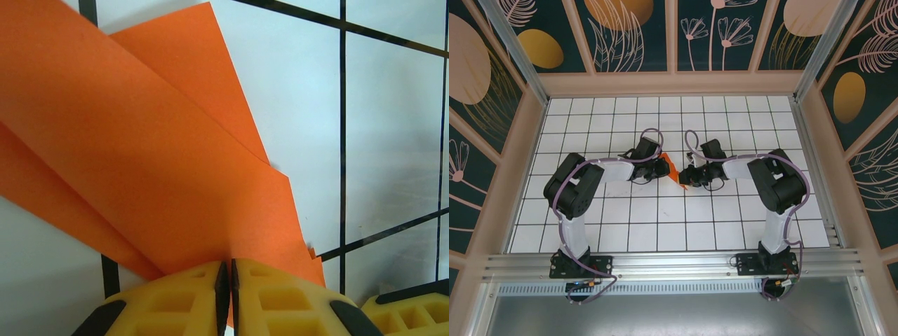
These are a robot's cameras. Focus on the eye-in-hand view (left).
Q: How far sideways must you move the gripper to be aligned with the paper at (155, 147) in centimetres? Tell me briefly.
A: Looks like 1.9 centimetres to the left.
